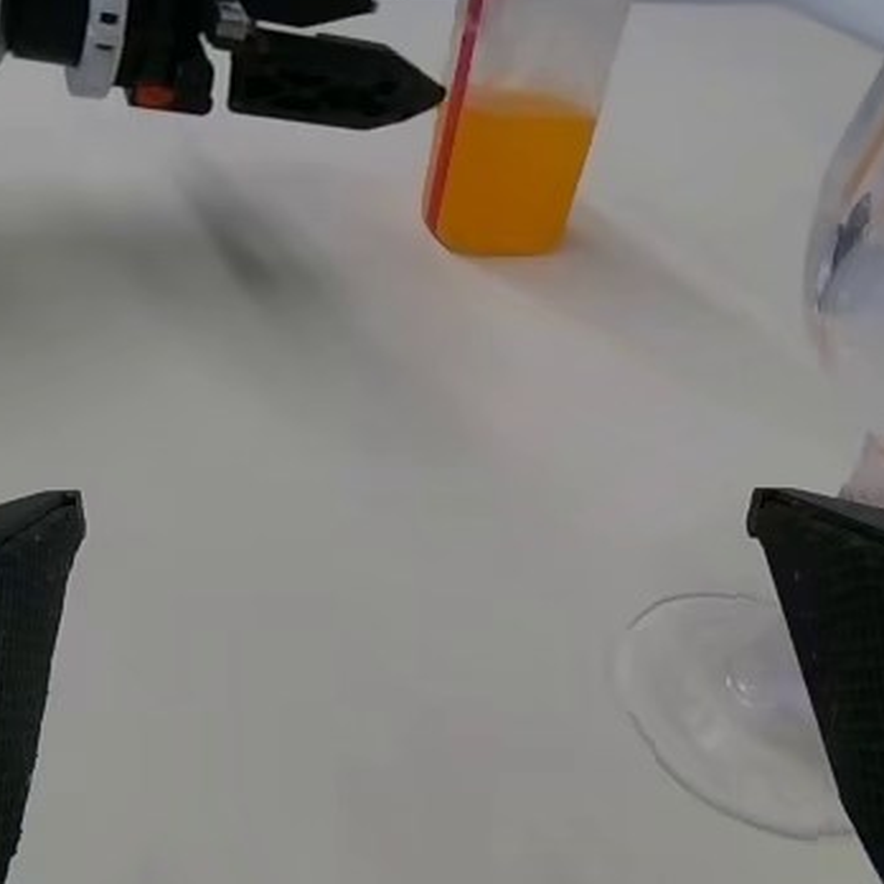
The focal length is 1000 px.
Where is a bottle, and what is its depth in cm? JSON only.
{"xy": [547, 1], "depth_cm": 34.3}
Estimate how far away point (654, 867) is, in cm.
20.0
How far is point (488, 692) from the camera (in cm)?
23.0
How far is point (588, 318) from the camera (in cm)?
37.3
